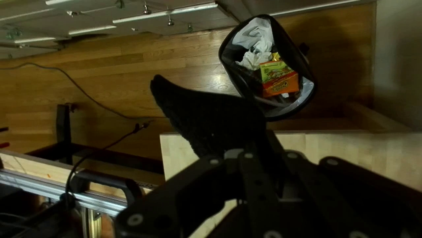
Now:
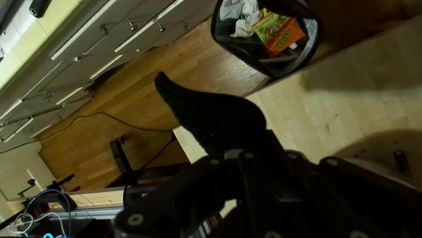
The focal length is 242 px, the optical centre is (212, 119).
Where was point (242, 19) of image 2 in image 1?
[252, 53]
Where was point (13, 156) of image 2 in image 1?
out of view
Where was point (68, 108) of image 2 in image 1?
[24, 51]
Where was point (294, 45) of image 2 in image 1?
[286, 95]
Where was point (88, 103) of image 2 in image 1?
[50, 54]
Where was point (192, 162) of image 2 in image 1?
[165, 171]
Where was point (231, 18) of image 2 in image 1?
[242, 46]
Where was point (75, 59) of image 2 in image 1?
[69, 12]
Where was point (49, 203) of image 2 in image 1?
out of view
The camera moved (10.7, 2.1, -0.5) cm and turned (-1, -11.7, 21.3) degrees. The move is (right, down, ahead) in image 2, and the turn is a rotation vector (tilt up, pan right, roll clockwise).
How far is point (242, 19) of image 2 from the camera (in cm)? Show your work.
Same point in image 1: (252, 53)
Lens distortion: small
Without the rotation = (252, 53) rotated by (1, 11.7, -21.3) degrees = (275, 25)
Shift in x = 275 - 242 = 33 px
Pixels from centre = 275 - 212 = 63 px
Depth = (focal length * move right - pixels from centre * move ahead) / shift = (242 * 10.7 - 63 * (-0.5)) / 33 = (2589.4 - (-31.5)) / 33 = 2620.9 / 33 = 79.4 cm
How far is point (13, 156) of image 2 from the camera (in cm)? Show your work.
Same point in image 1: out of view, so can't triangulate
Estimated depth ~ 227.8 cm
